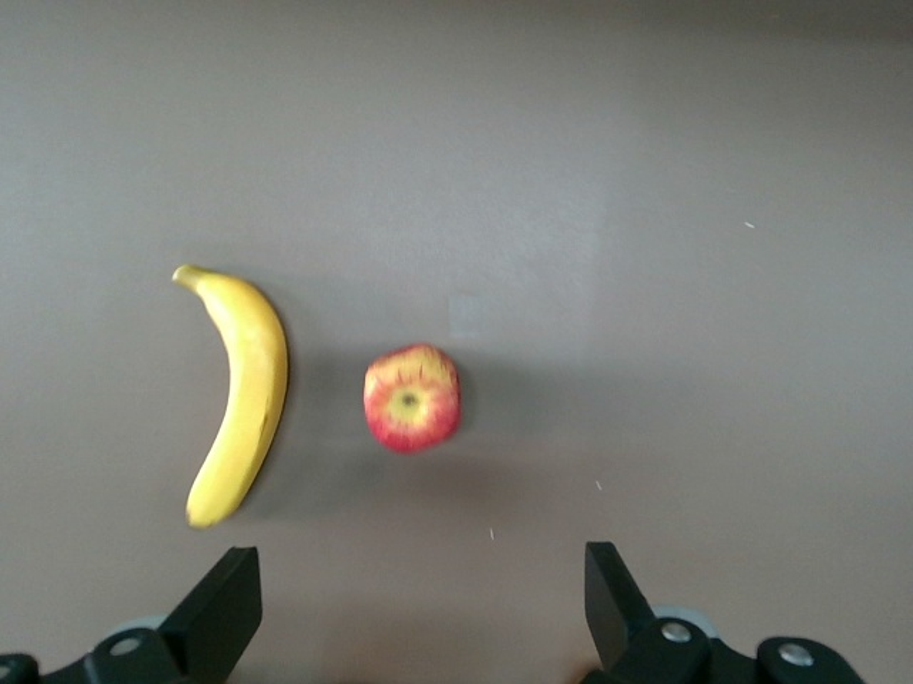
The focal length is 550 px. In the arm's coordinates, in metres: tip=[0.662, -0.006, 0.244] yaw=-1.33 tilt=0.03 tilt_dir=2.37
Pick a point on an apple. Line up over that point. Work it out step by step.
Apple: pixel (411, 401)
Going straight down, the gripper lands at: (452, 413)
Gap right in the image ≈ -0.027 m
Gap up in the image ≈ 0.009 m
Image right, in the arm's axes = (cos(yaw), sin(yaw)) = (cos(-1.33), sin(-1.33)) = (0.238, -0.971)
Image up, in the arm's axes = (-sin(yaw), cos(yaw)) = (0.971, 0.238)
Move = gap right * image right + gap up * image up = -0.027 * (0.238, -0.971) + 0.009 * (0.971, 0.238) = (0.002, 0.028) m
New position = tip + move = (0.662, -0.006) + (0.002, 0.028) = (0.664, 0.022) m
Distance to move = sqrt(0.002^2 + 0.028^2) = 0.028 m
Lined up to begin with (within 0.02 m)? 0.028 >= 0.02, so no
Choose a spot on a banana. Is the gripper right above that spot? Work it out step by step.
Banana: pixel (244, 392)
Going straight down, the gripper lands at: (452, 413)
Gap right in the image ≈ -0.144 m
Gap up in the image ≈ 0.013 m
Image right, in the arm's axes = (cos(yaw), sin(yaw)) = (cos(-1.33), sin(-1.33)) = (0.238, -0.971)
Image up, in the arm's axes = (-sin(yaw), cos(yaw)) = (0.971, 0.238)
Move = gap right * image right + gap up * image up = -0.144 * (0.238, -0.971) + 0.013 * (0.971, 0.238) = (-0.022, 0.143) m
New position = tip + move = (0.662, -0.006) + (-0.022, 0.143) = (0.640, 0.137) m
Distance to move = sqrt((-0.022)^2 + 0.143^2) = 0.145 m
Lined up (within 0.02 m)? 0.145 >= 0.02, so no
